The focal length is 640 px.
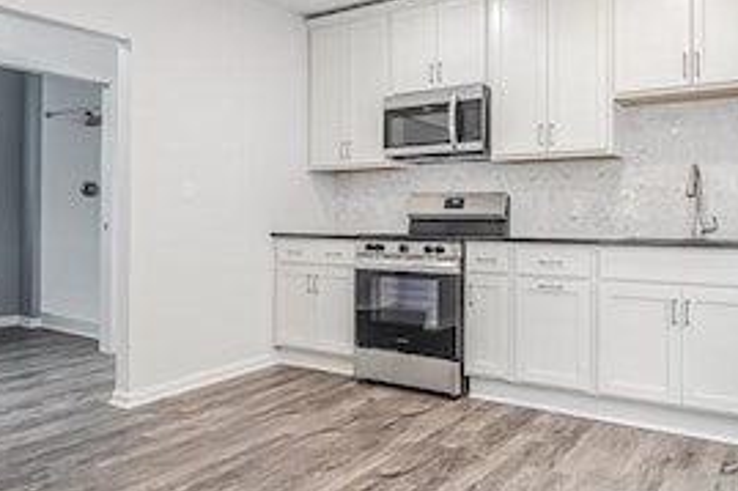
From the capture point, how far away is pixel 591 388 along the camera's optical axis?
3.17 m

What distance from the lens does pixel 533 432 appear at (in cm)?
306

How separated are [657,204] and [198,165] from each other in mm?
2764

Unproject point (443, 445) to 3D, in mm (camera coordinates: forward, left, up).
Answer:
(2921, -380, -904)

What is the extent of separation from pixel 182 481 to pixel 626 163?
2797mm

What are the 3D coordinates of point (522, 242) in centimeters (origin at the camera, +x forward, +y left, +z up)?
(341, -89, 2)

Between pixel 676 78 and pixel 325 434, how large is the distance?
99.3 inches

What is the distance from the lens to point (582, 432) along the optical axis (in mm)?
3024

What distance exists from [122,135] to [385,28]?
1.79 metres

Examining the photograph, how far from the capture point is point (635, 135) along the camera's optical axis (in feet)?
11.5

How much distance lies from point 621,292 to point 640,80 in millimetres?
1149

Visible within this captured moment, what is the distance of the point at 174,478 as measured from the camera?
2.71 m

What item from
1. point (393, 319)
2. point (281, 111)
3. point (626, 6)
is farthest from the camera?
point (281, 111)

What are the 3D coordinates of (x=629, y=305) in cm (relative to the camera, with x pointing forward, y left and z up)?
(303, -134, -30)

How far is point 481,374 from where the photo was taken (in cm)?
361

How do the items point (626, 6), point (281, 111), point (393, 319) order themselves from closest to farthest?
point (626, 6)
point (393, 319)
point (281, 111)

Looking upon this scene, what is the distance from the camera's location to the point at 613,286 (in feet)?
10.2

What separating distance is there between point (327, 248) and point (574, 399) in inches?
72.7

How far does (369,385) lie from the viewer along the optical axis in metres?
4.02

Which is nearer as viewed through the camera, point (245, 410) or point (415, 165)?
point (245, 410)

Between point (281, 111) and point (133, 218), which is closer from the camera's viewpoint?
point (133, 218)

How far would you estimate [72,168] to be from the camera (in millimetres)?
6369

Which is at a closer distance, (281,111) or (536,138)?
(536,138)
